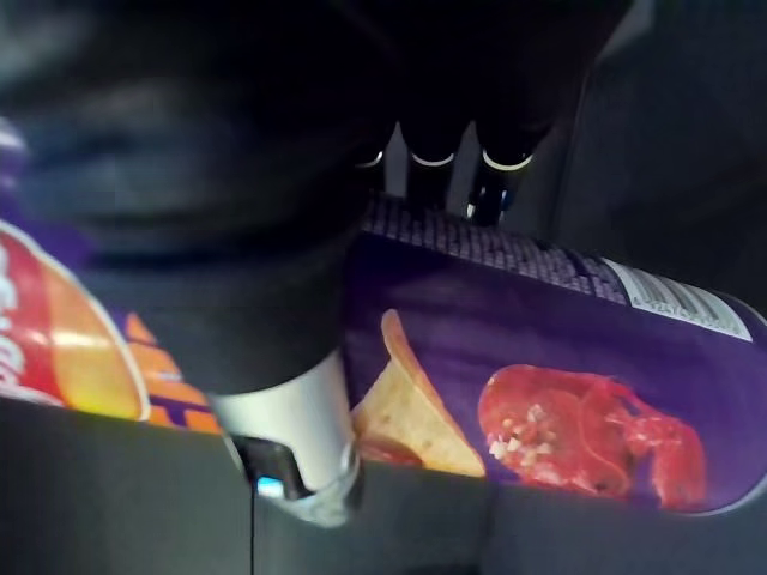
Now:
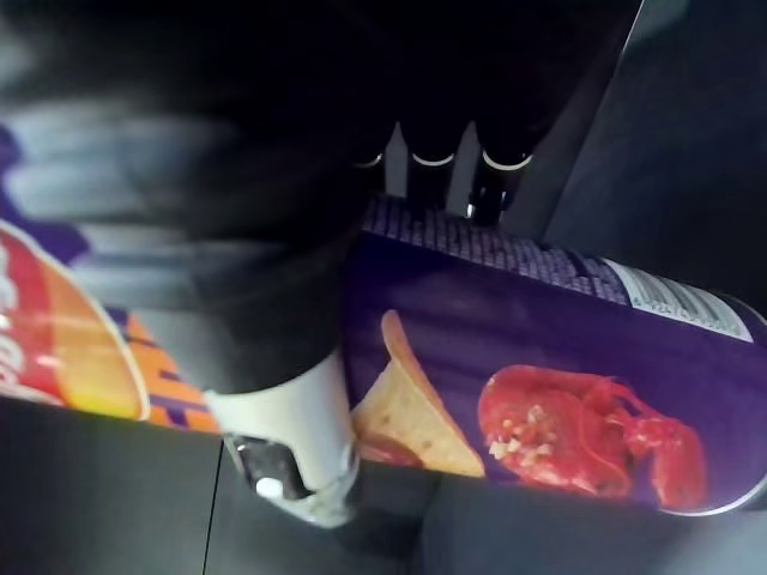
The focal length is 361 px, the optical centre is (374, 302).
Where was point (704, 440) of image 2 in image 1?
moved
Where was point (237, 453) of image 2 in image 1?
on the gripper
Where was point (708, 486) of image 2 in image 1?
moved
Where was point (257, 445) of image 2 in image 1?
on the gripper
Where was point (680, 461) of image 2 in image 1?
moved
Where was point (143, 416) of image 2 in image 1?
on the gripper
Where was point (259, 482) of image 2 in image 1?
on the gripper
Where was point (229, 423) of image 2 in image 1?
on the gripper
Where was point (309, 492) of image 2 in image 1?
on the gripper
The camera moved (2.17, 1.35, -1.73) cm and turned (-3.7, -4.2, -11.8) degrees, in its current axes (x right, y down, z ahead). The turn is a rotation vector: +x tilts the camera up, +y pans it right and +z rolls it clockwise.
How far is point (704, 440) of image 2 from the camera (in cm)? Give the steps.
Match in image 1: it moved, so can't triangulate
Depth by eye ≈ 9.4 cm
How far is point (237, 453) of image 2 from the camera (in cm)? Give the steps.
Match in image 1: it moves with the camera, so can't triangulate
Depth by eye ≈ 7.2 cm
